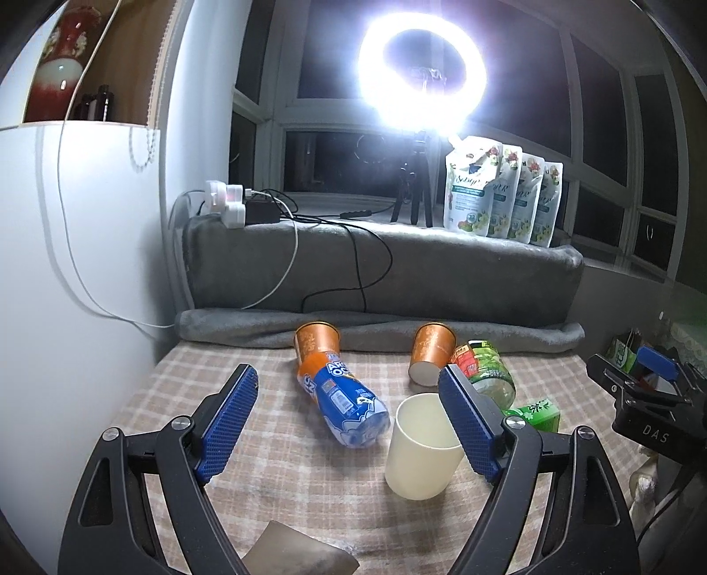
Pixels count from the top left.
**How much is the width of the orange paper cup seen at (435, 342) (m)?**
0.058m.

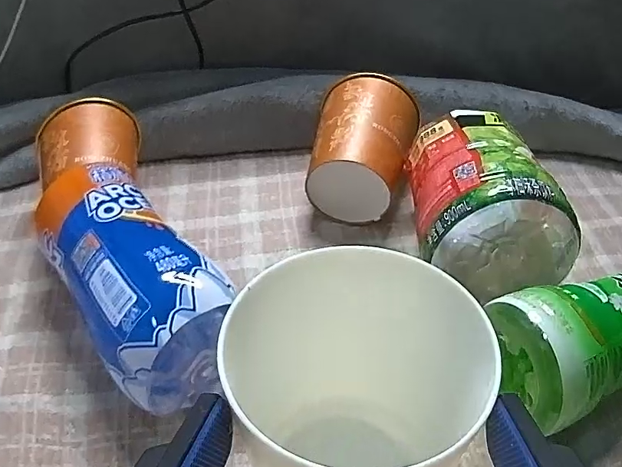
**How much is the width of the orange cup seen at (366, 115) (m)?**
0.056m.

